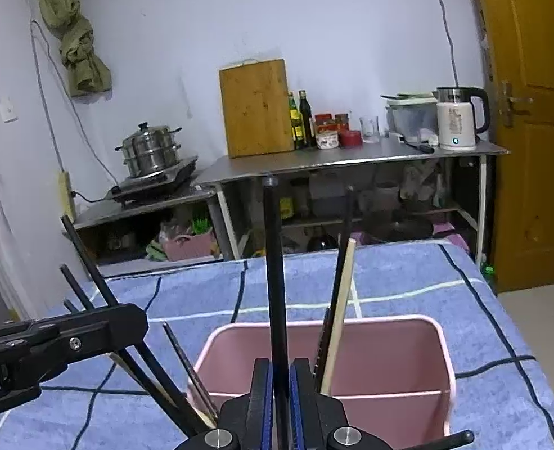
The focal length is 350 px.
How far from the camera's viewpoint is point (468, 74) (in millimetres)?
1388

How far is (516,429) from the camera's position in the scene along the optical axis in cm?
20.9

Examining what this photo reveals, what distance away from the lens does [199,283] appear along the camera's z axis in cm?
56.8

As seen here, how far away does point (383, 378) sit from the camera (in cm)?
21.1

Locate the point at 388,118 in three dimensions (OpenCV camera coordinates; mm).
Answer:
(508, -507, 1507)

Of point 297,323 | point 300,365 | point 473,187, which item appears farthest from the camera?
point 473,187

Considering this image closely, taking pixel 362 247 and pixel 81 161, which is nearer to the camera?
pixel 362 247

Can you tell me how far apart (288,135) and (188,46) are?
0.668m

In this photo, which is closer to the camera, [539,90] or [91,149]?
[539,90]

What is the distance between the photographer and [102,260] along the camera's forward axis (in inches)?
57.72

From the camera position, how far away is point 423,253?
1.702 ft

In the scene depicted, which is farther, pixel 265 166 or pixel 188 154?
pixel 188 154

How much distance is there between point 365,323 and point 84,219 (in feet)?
4.815

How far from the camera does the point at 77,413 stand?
32.8 centimetres

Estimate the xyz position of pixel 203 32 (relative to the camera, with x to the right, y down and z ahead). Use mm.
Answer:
(-340, -935, 1456)

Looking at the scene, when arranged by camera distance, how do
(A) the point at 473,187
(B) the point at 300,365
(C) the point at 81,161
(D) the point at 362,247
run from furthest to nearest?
1. (C) the point at 81,161
2. (A) the point at 473,187
3. (D) the point at 362,247
4. (B) the point at 300,365

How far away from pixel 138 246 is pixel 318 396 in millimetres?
1508

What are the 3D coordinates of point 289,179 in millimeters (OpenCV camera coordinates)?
(55, -208, 1565)

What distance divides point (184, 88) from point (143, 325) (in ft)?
5.367

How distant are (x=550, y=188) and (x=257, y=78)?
139.6 centimetres

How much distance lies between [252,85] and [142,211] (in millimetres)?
740

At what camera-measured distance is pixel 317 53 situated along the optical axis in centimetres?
145.4

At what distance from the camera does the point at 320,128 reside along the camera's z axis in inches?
59.34
